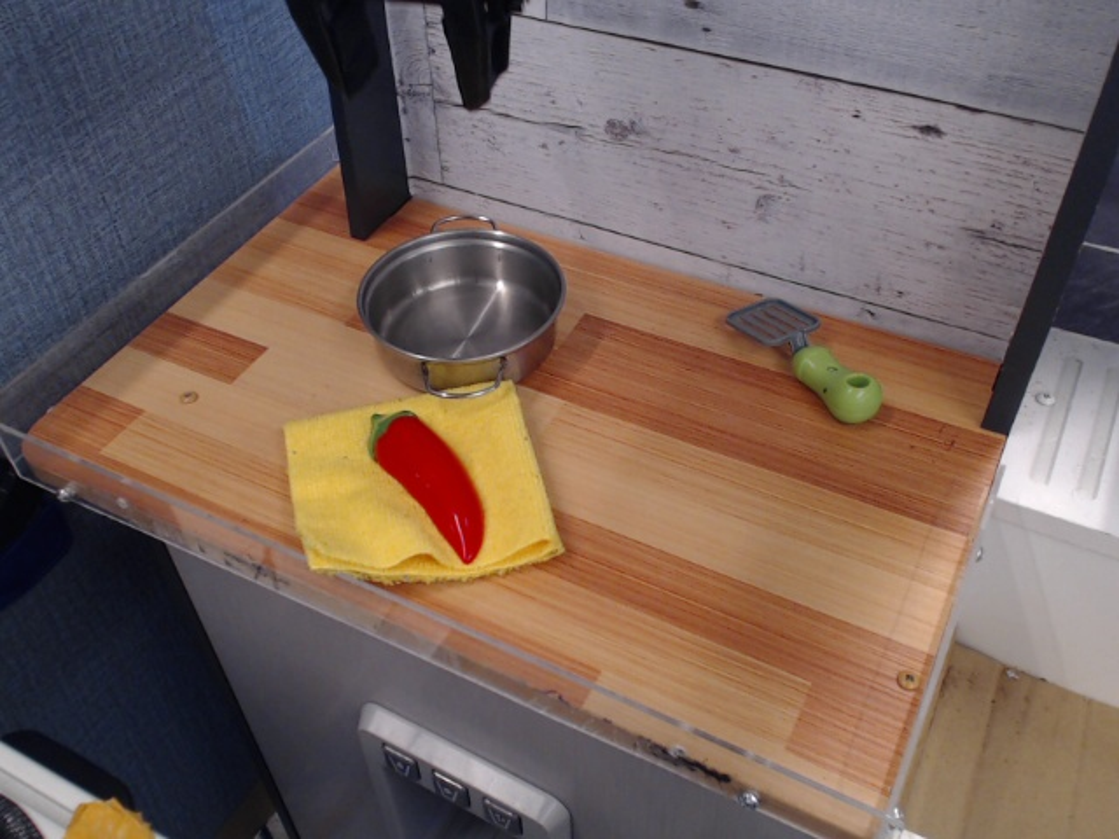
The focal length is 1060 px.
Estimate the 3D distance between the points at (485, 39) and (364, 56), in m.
0.071
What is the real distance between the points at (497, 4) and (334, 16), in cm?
6.9
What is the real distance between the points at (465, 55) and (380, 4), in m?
0.039
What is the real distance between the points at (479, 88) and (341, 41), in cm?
6.0
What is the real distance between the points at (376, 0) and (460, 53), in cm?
3.8
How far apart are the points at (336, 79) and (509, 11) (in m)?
0.081
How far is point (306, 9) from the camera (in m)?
0.390
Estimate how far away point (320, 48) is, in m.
0.403
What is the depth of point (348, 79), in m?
0.416
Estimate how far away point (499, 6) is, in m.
0.372
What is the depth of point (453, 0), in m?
0.365
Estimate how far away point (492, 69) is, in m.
0.406
